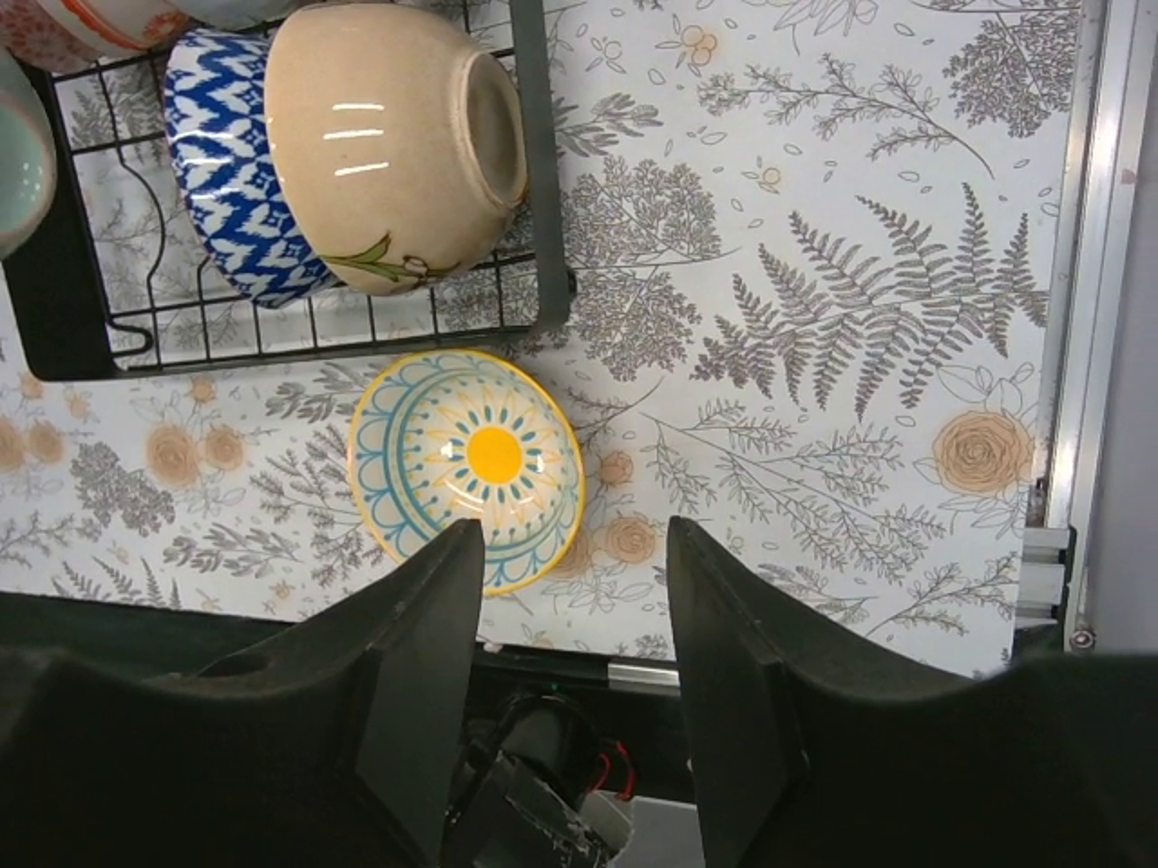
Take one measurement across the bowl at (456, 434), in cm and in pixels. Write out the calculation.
Actual size ≈ 12.2 cm
Edge pixels: (354, 423), (582, 511)
Size in pixels = sqrt((582 - 354)^2 + (511 - 423)^2) = 244 px
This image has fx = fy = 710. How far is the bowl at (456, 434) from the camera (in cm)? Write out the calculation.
Distance from the camera = focal length * actual size / size in pixels = 710 * 12.2 / 244 = 35.5 cm
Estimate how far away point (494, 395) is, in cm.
36.9
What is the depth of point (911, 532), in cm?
34.3
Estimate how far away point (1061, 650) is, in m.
0.356
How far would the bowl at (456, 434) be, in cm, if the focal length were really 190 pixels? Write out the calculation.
Distance from the camera = focal length * actual size / size in pixels = 190 * 12.2 / 244 = 9.5 cm
